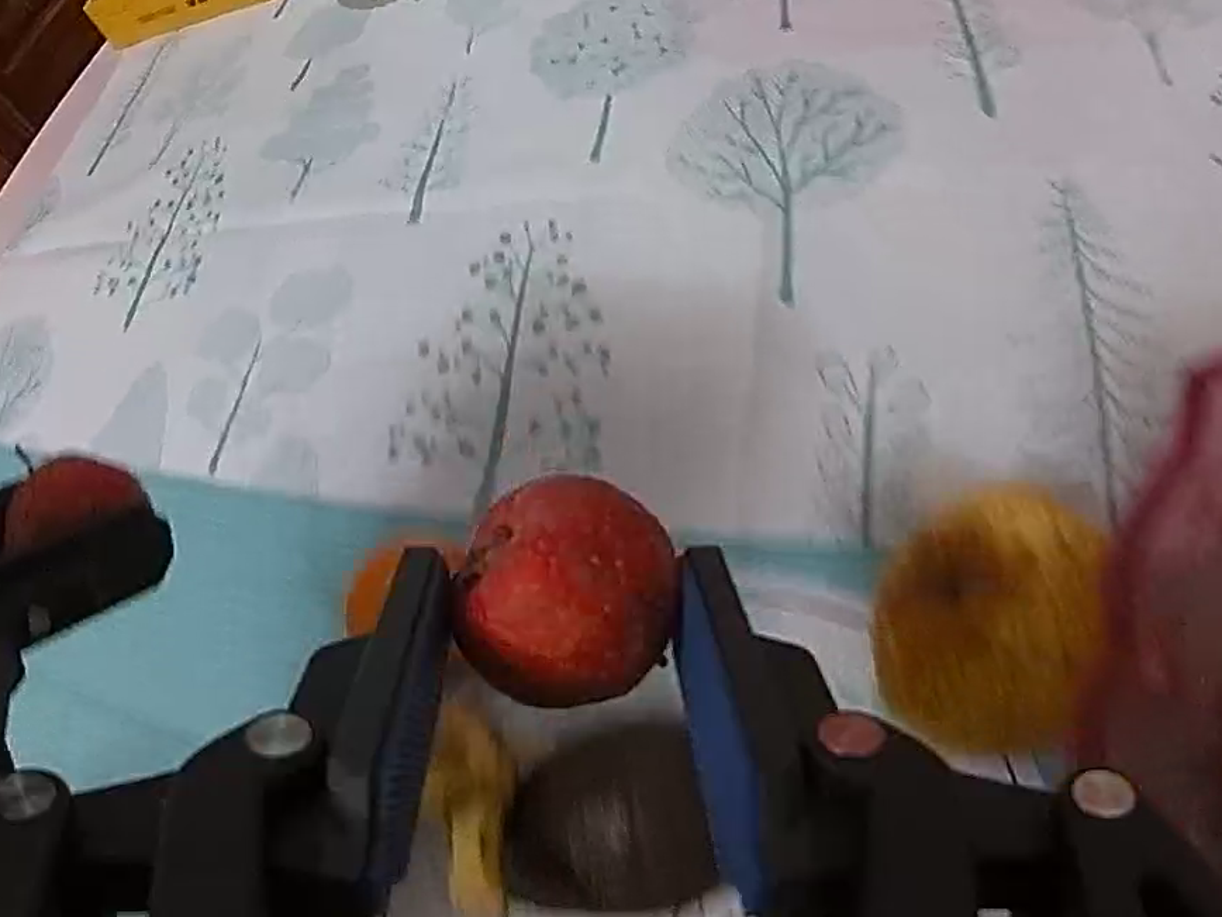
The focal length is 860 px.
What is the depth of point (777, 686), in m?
0.087
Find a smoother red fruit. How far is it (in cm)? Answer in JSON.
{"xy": [568, 574], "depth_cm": 10.8}
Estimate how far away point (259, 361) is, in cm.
36.2
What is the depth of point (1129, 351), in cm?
24.5
